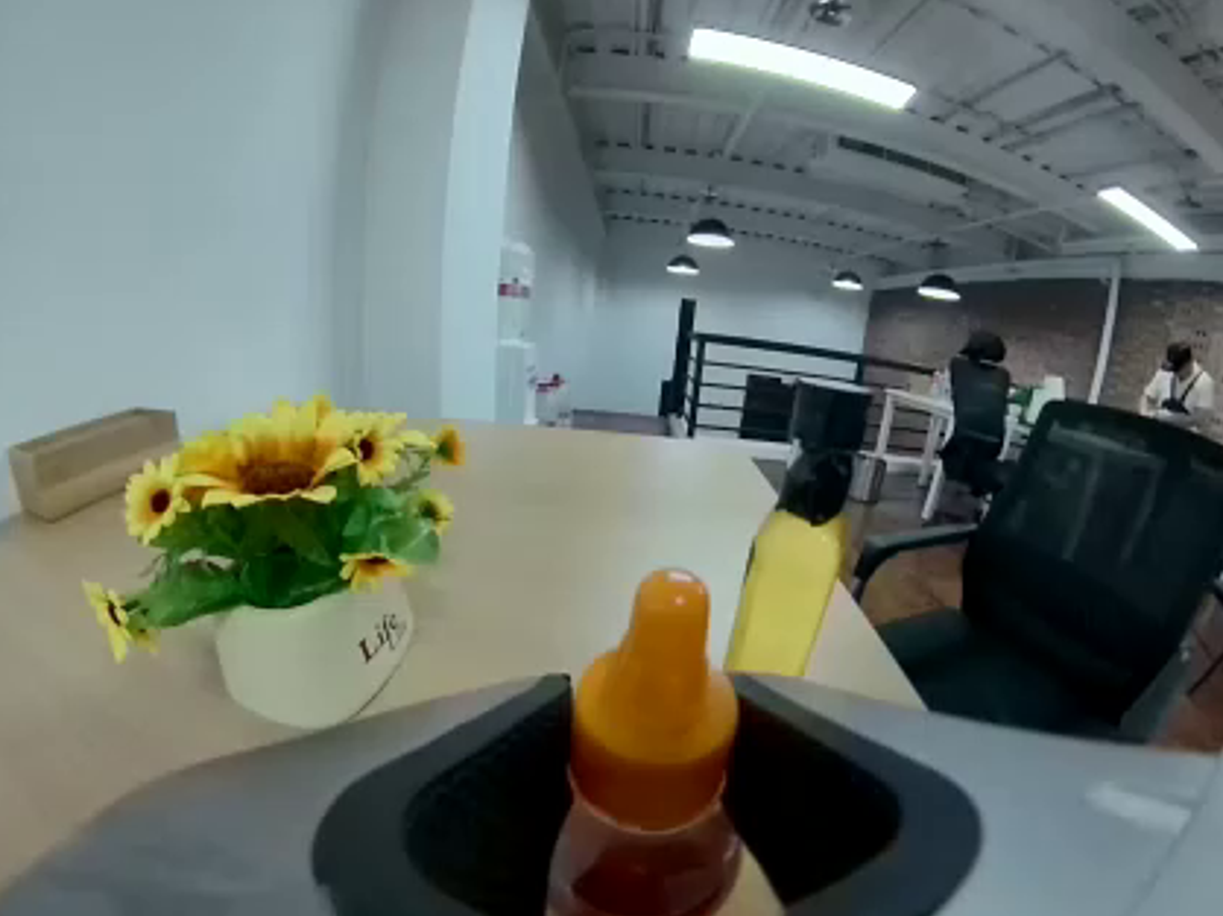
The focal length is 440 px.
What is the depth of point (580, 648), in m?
0.292
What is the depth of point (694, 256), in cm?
502.1
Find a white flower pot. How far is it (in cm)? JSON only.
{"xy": [308, 662], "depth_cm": 17.9}
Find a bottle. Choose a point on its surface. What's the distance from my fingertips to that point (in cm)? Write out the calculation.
Where the fingertips would meet: at (654, 647), depth ≈ 11.0 cm
Bottle: at (797, 554), depth ≈ 18.2 cm
Ahead = object depth - fingertip depth = 18.2 - 11.0 = 7.2 cm
Right of the fingertips ≈ 6.7 cm
Down from the fingertips ≈ -0.6 cm
Total distance = √(ahead² + right² + down²) = √(7.2² + 6.7² + (-0.6)²) = 9.9 cm
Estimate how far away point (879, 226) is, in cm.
468.8
